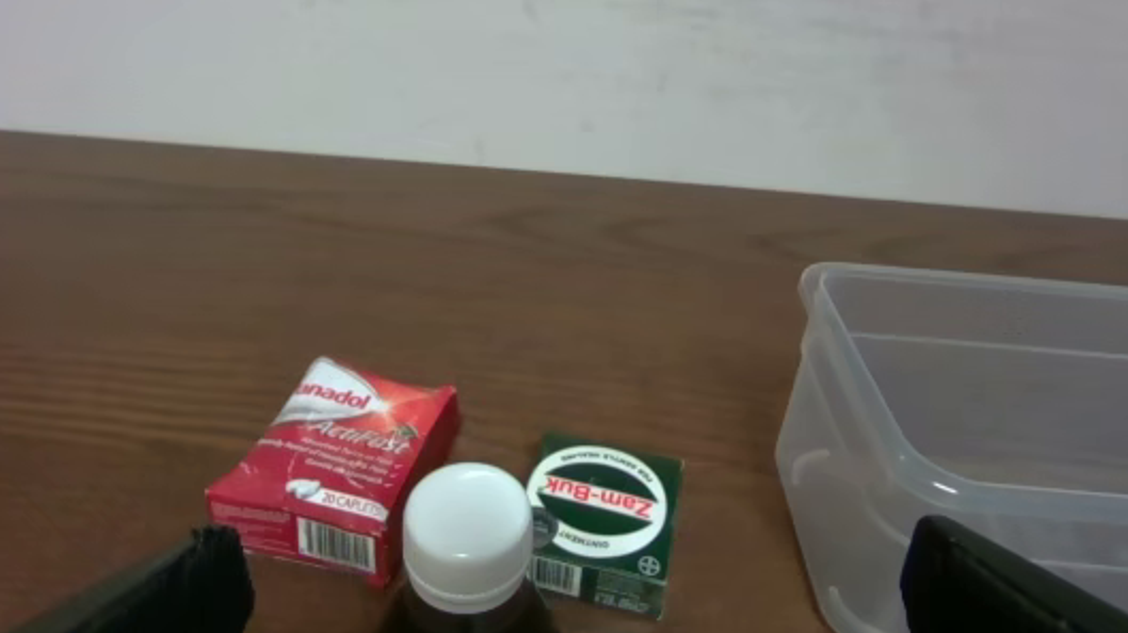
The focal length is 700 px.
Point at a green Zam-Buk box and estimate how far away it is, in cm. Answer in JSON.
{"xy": [604, 489], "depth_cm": 27.9}
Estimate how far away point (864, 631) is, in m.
0.254
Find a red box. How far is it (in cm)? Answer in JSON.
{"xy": [310, 499], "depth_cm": 25.4}
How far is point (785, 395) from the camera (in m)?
0.383
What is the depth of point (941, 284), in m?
0.296
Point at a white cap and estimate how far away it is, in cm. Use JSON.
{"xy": [465, 516], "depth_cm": 15.9}
